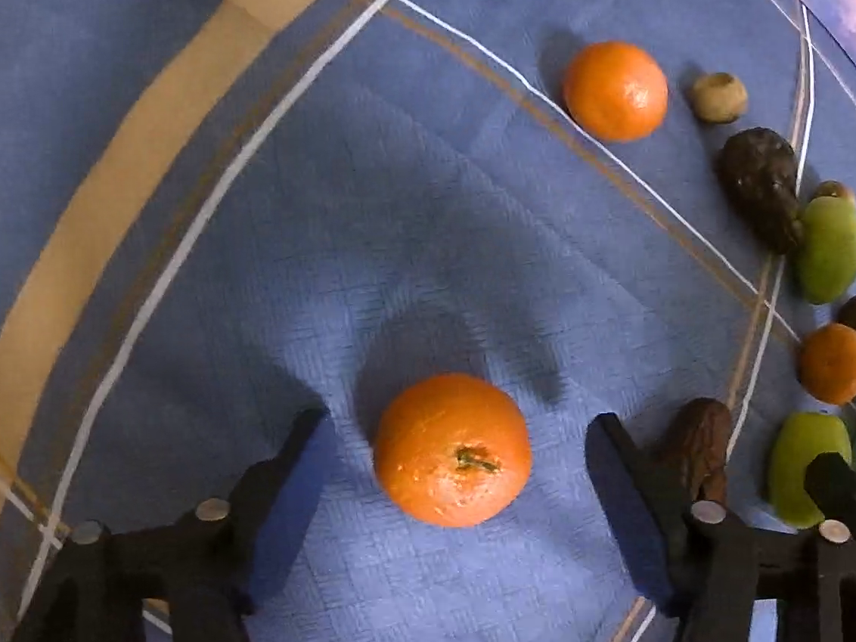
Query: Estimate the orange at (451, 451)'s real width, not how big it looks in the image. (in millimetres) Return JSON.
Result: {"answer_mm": 36}
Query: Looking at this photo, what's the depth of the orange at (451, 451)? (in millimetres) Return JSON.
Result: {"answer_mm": 93}
